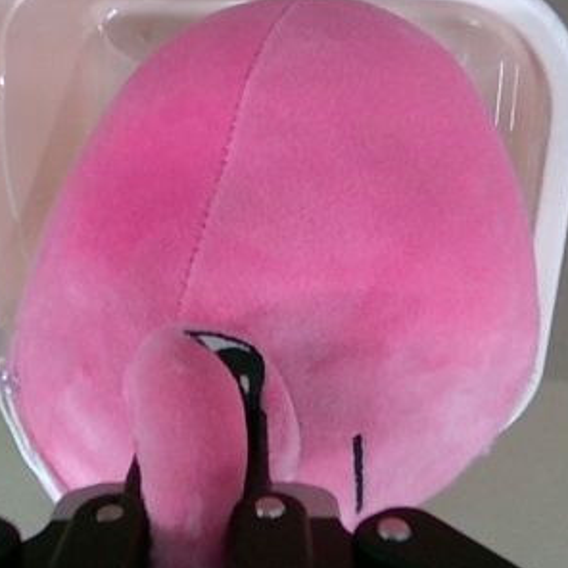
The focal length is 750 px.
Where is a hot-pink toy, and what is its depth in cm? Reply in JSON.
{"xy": [292, 194], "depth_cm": 16.8}
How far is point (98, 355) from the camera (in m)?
0.15
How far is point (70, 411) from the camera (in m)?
0.16
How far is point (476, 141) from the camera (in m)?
0.19
